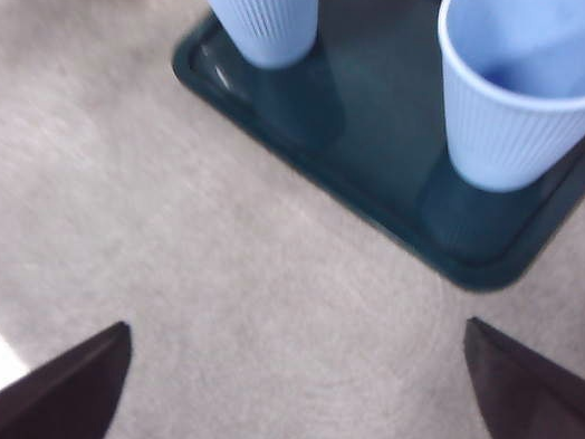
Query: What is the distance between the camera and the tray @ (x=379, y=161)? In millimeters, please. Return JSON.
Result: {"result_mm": 305}
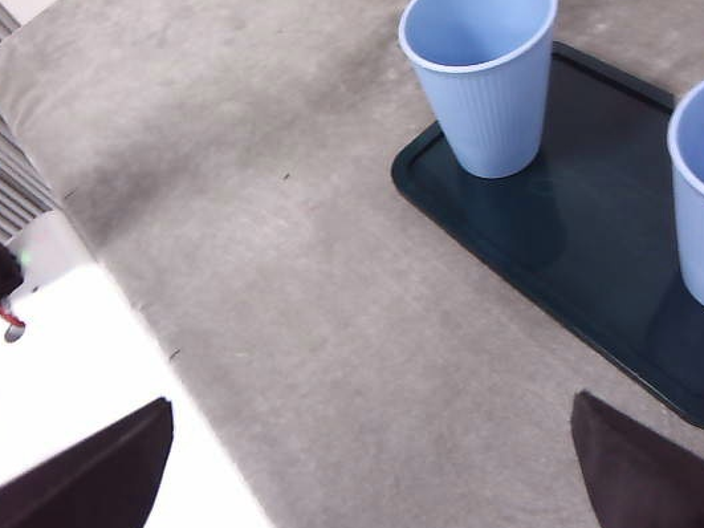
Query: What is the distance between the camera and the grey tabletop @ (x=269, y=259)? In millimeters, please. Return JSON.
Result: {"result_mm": 431}
